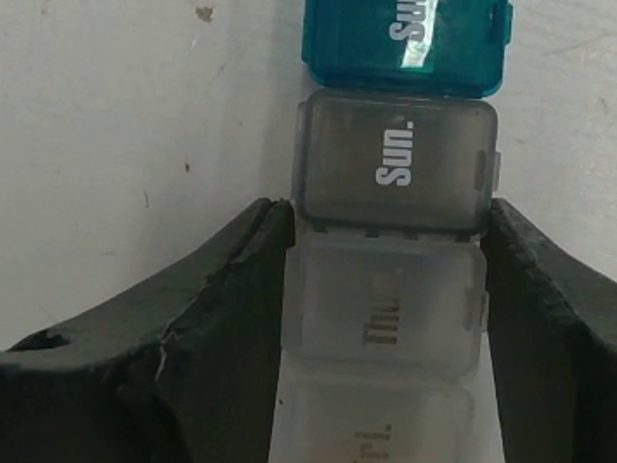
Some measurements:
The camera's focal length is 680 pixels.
the containers at (x=408, y=19) ahead of fingertips along the gripper's axis: 0.7 in
